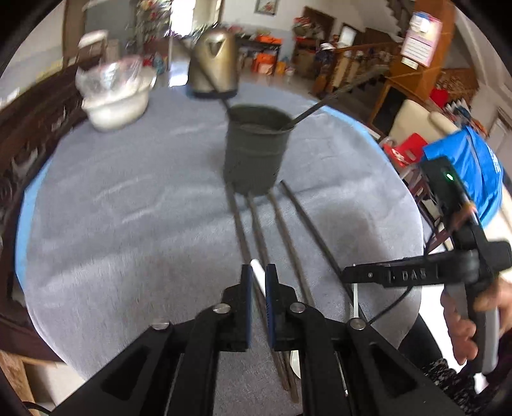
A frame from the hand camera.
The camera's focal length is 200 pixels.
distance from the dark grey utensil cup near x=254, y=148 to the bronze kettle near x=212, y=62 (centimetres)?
About 37.9 centimetres

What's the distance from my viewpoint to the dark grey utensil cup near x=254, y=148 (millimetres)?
About 205 millimetres

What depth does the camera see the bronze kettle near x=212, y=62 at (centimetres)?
About 37.3 centimetres

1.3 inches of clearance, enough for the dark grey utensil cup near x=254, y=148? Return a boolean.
False

